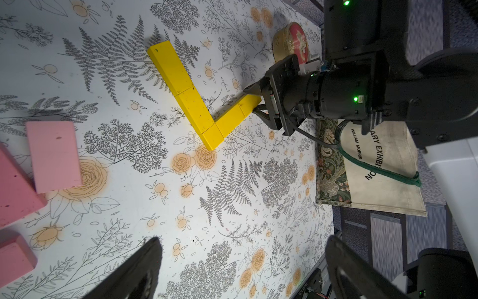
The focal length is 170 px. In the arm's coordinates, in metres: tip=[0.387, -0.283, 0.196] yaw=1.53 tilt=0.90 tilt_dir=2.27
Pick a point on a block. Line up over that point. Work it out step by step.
Block: pixel (52, 139)
Where the gripper would land: (152, 199)
Error right in the picture ≈ -0.091 m
Error up in the picture ≈ 0.063 m
Picture right, in the arm's axes = (cos(yaw), sin(yaw)) = (cos(1.53), sin(1.53)) = (0.041, 0.999)
Picture up, in the arm's axes = (-sin(yaw), cos(yaw)) = (-0.999, 0.041)
Move = error right · picture right + error up · picture up = -0.091 · (0.041, 0.999) + 0.063 · (-0.999, 0.041) = (-0.067, -0.088) m
New position = tip + move = (0.387, -0.283) + (-0.067, -0.088) = (0.320, -0.371) m
Length of the move = √((-0.067)² + (-0.088)²) = 0.111 m
Lined up before the move (within 0.02 m)? 0.111 ≥ 0.02, so no
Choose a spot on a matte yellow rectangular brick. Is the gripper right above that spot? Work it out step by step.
Matte yellow rectangular brick: pixel (161, 52)
Where the gripper would land: (152, 199)
Error right in the picture ≈ -0.003 m
Error up in the picture ≈ 0.177 m
Picture right, in the arm's axes = (cos(yaw), sin(yaw)) = (cos(1.53), sin(1.53)) = (0.041, 0.999)
Picture up, in the arm's axes = (-sin(yaw), cos(yaw)) = (-0.999, 0.041)
Move = error right · picture right + error up · picture up = -0.003 · (0.041, 0.999) + 0.177 · (-0.999, 0.041) = (-0.177, 0.004) m
New position = tip + move = (0.387, -0.283) + (-0.177, 0.004) = (0.210, -0.279) m
Length of the move = √((-0.177)² + 0.004²) = 0.177 m
Lined up (within 0.02 m)? 0.177 ≥ 0.02, so no
